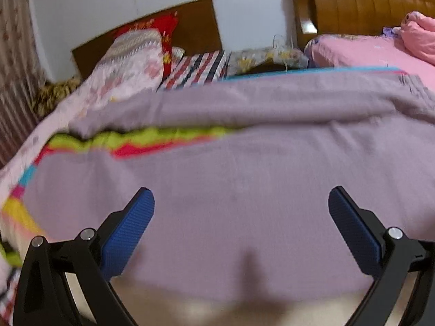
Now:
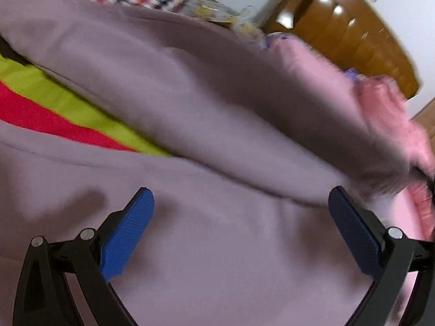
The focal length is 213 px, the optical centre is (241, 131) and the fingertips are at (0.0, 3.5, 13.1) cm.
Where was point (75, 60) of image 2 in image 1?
[173, 113]
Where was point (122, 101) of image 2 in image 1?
[211, 116]
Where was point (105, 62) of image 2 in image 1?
[193, 106]
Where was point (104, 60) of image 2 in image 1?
[192, 105]
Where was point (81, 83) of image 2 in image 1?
[183, 121]
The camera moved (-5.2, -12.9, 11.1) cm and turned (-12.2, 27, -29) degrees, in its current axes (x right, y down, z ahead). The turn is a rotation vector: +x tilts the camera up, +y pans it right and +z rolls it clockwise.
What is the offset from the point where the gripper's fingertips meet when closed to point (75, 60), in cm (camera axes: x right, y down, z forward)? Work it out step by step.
Same point in image 1: (173, 113)
Lens distortion: too large to triangulate
Depth by eye ≈ 16.7 cm
Right of the camera ≈ -17.9 cm
Down from the camera ≈ -7.6 cm
From the fingertips = (right, down, depth) - fingertips = (-17.9, -7.6, 16.7) - (0.0, 3.5, 13.1) = (-17.9, -11.1, 3.6) cm
If I closed now, would that point be between the fingertips? no
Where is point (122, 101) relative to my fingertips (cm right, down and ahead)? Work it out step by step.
Same point in image 1: (211, 116)
Lens distortion: large, but it has little effect on this depth
With the camera's turn undone = (211, 116) rotated by (12.2, -27, 29) degrees = (120, 17)
Shift in y = 17 - 101 = -84 px
Pixels from centre = 17 - 131 = -114 px
Depth = (focal length · move down - pixels from centre · move ahead) / shift = (213 · (-12.9) - (-114) · 11.1) / (-84) = (-2747.7 - (-1265.4)) / (-84) = -1482.3 / (-84) = 17.6 cm
Right of the camera ≈ -11.2 cm
Down from the camera ≈ -2.8 cm
From the fingertips = (right, down, depth) - fingertips = (-11.2, -2.8, 17.6) - (0.0, 3.5, 13.1) = (-11.2, -6.3, 4.5) cm
If I closed now, would that point be between the fingertips? no
